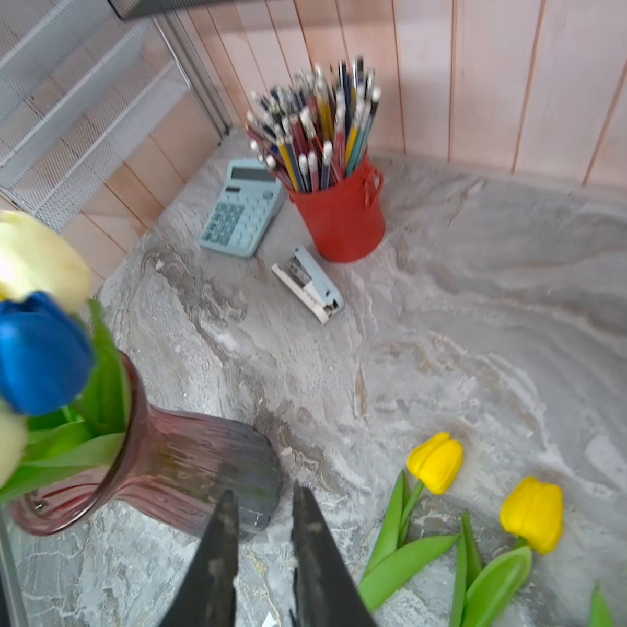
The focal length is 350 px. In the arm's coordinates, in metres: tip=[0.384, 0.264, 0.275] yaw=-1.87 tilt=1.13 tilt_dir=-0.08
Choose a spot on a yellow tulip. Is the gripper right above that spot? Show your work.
Yellow tulip: pixel (433, 462)
Where the gripper would land: (397, 553)
Offset right in the image ≈ 0.041 m
Offset up in the image ≈ 0.054 m
Image right, in the arm's axes = (cos(yaw), sin(yaw)) = (cos(-1.87), sin(-1.87)) = (-0.295, -0.956)
Image up, in the arm's axes = (-sin(yaw), cos(yaw)) = (0.956, -0.295)
Move = offset right × image right + offset up × image up = 0.041 × (-0.295, -0.956) + 0.054 × (0.956, -0.295) = (0.040, -0.055) m
Goal = tip + move = (0.384, 0.264) + (0.040, -0.055) = (0.424, 0.209) m
Length of the move = √(0.040² + (-0.055)²) = 0.068 m
Lined up (within 0.02 m)? 0.068 ≥ 0.02, so no
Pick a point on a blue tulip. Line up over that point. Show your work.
Blue tulip: pixel (33, 347)
Where the gripper would land: (397, 553)
Offset right in the image ≈ -0.066 m
Offset up in the image ≈ 0.040 m
Image right, in the arm's axes = (cos(yaw), sin(yaw)) = (cos(-1.87), sin(-1.87)) = (-0.295, -0.956)
Image up, in the arm's axes = (-sin(yaw), cos(yaw)) = (0.956, -0.295)
Move = offset right × image right + offset up × image up = -0.066 × (-0.295, -0.956) + 0.040 × (0.956, -0.295) = (0.058, 0.051) m
Goal = tip + move = (0.384, 0.264) + (0.058, 0.051) = (0.442, 0.315) m
Length of the move = √(0.058² + 0.051²) = 0.077 m
Lined up already (within 0.02 m)? 0.077 ≥ 0.02, so no
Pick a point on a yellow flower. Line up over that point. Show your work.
Yellow flower: pixel (534, 506)
Where the gripper would land: (397, 553)
Offset right in the image ≈ 0.099 m
Offset up in the image ≈ 0.023 m
Image right, in the arm's axes = (cos(yaw), sin(yaw)) = (cos(-1.87), sin(-1.87)) = (-0.295, -0.956)
Image up, in the arm's axes = (-sin(yaw), cos(yaw)) = (0.956, -0.295)
Move = offset right × image right + offset up × image up = 0.099 × (-0.295, -0.956) + 0.023 × (0.956, -0.295) = (-0.007, -0.101) m
Goal = tip + move = (0.384, 0.264) + (-0.007, -0.101) = (0.377, 0.163) m
Length of the move = √((-0.007)² + (-0.101)²) = 0.101 m
Lined up already (within 0.02 m)? 0.101 ≥ 0.02, so no
